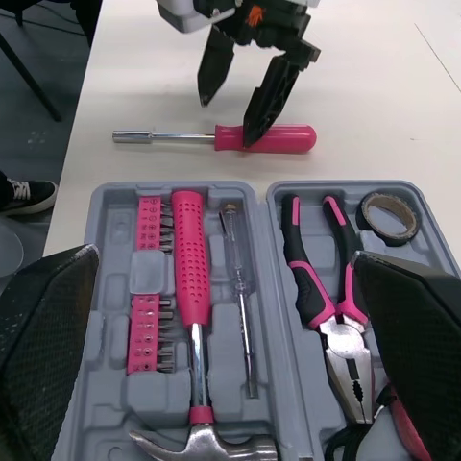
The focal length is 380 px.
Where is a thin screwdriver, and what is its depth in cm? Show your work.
Position in the image: (282, 138)
Edges: (112, 139), (316, 139)
Size in the image = 316 − 112 = 204 px
Physical size ≈ 17.5 cm
Depth = focal length × physical size ÷ size in the image = 380 × 17.5 ÷ 204 = 32.6 cm
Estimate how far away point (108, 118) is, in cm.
34.9
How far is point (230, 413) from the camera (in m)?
0.200
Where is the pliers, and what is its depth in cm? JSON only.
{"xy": [340, 322], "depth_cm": 23.1}
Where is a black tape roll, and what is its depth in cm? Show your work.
Position in the image: (394, 204)
Edges: (361, 201), (415, 234)
Size in the image = √((415 − 361)² + (234 − 201)²) = 63 px
Physical size ≈ 4.4 cm
Depth = focal length × physical size ÷ size in the image = 380 × 4.4 ÷ 63 = 26.5 cm
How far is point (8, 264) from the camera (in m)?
0.342
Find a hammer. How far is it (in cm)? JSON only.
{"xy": [204, 446], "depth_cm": 19.1}
